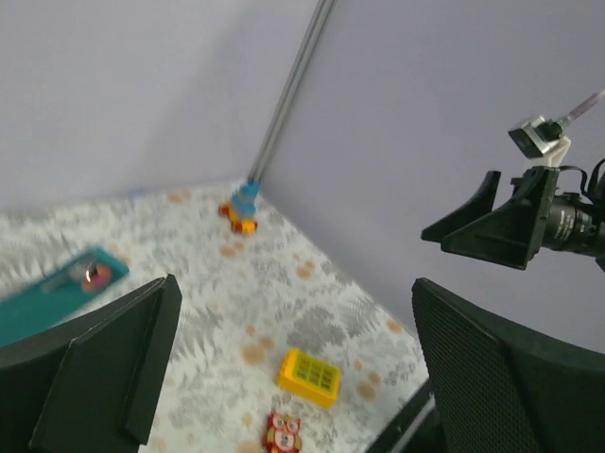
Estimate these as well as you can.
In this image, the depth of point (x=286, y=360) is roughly 0.692 m.
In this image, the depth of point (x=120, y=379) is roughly 0.100 m.
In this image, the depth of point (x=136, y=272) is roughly 0.747 m.
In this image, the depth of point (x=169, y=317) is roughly 0.137 m.
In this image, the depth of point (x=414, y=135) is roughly 0.910 m.
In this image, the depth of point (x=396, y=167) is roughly 0.949 m.
